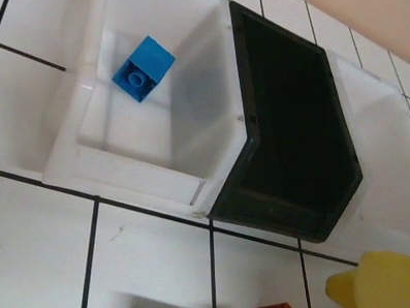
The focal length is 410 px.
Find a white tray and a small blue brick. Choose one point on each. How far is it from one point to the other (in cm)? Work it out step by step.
White tray: pixel (128, 130), depth ≈ 32.9 cm
Small blue brick: pixel (145, 68), depth ≈ 32.6 cm
Offset in the image plane ≈ 5.1 cm
Depth offset = 32.9 - 32.6 = 0.3 cm
Distance = √(offset in the image plane² + depth offset²) = √(5.1² + 0.3²) = 5.1 cm
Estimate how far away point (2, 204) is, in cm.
25.3
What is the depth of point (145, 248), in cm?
28.9
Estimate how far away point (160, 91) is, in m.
0.368
